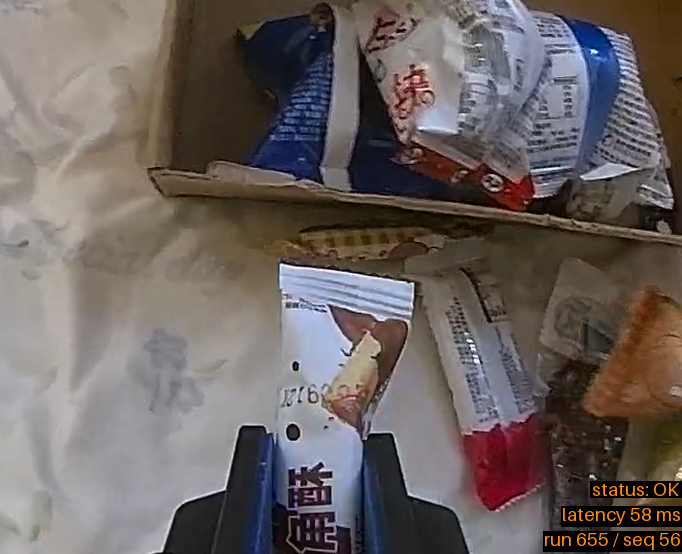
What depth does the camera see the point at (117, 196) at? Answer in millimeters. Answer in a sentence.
It's roughly 237 mm from the lens.

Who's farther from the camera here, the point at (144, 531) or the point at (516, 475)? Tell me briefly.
the point at (516, 475)

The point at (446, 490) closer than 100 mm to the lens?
Nope

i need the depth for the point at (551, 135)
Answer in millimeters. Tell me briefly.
About 229 mm.

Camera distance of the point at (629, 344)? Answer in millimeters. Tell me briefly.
Looks like 223 mm.

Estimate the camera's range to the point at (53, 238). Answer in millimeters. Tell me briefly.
223 mm or so.

